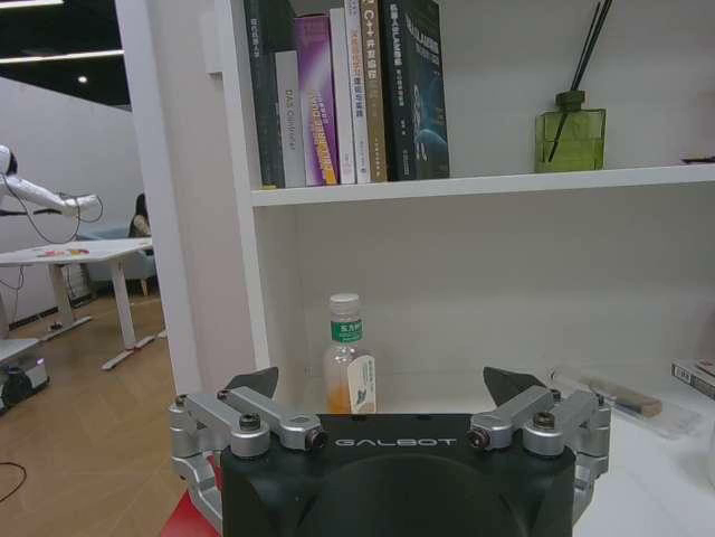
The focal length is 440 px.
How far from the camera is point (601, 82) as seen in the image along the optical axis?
647mm

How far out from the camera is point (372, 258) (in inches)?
28.39

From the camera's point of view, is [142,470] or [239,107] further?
[142,470]

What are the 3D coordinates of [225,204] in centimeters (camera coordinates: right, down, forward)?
(-22.0, -11.6, 71.9)

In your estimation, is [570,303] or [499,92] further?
[570,303]

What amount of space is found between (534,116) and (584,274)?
26.2 cm

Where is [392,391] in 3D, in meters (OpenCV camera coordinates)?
(0.052, 0.185, 0.706)

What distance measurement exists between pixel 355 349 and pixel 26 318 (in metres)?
4.142

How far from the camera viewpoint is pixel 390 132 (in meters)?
0.509

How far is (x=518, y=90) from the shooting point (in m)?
0.653

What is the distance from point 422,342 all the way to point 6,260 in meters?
3.072

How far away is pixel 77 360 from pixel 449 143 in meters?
3.033

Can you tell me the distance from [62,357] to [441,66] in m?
3.235

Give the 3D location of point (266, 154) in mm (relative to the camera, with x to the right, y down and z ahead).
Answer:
(-111, -144, 525)

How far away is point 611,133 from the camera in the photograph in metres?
0.662

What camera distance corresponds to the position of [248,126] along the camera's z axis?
48.3 cm

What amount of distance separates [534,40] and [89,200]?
252.8 centimetres

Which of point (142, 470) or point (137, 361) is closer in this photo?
point (142, 470)

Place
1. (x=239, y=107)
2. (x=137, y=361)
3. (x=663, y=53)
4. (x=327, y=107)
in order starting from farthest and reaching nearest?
1. (x=137, y=361)
2. (x=663, y=53)
3. (x=327, y=107)
4. (x=239, y=107)

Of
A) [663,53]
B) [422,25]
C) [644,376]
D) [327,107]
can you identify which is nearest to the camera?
[327,107]

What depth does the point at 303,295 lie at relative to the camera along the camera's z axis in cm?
73.8

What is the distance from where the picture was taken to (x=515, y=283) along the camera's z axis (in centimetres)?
71.8

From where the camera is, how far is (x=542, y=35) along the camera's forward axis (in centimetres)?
63.6
